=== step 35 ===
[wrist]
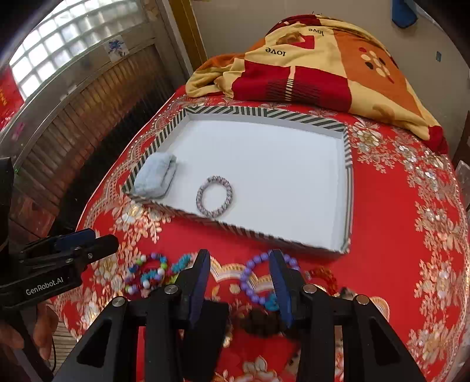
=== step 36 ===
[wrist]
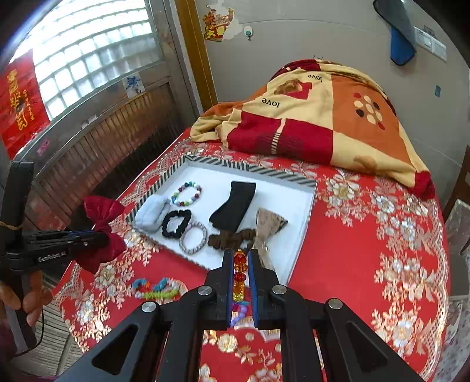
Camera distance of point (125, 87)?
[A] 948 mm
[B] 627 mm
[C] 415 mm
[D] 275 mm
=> [C] 415 mm
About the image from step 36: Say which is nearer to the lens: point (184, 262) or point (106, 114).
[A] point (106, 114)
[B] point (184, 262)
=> [B] point (184, 262)
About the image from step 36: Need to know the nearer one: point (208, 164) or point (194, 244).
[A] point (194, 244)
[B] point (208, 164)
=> [A] point (194, 244)
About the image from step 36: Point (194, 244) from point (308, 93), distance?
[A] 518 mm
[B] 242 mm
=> [A] 518 mm
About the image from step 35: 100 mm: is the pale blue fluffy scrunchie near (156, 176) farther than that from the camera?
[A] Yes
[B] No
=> [A] Yes
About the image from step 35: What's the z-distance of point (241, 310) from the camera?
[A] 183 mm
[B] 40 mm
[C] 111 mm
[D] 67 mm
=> [A] 183 mm
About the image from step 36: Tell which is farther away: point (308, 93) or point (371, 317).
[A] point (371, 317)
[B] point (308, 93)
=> [B] point (308, 93)
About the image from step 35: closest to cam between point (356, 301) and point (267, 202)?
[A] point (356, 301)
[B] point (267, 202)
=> [A] point (356, 301)
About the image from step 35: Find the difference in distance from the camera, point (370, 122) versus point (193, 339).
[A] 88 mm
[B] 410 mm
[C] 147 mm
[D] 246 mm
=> [C] 147 mm
